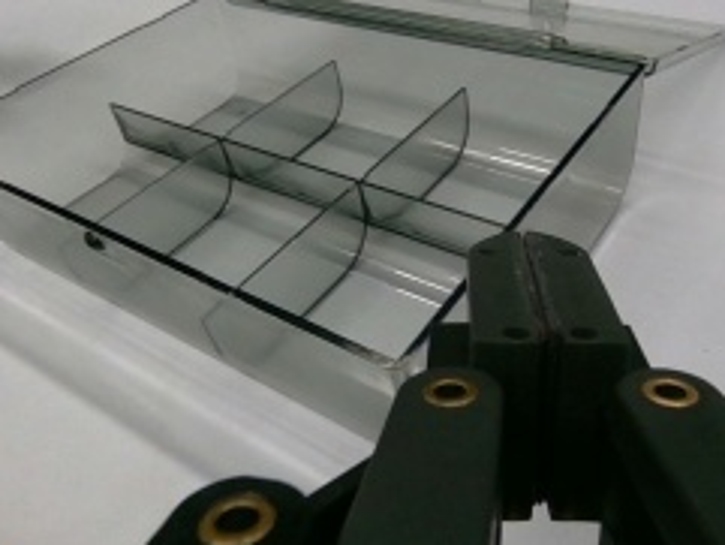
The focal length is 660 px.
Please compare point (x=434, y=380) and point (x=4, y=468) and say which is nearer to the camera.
Point (x=434, y=380).
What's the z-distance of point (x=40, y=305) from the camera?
21.9 cm.
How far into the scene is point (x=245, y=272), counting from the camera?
21.1 cm.
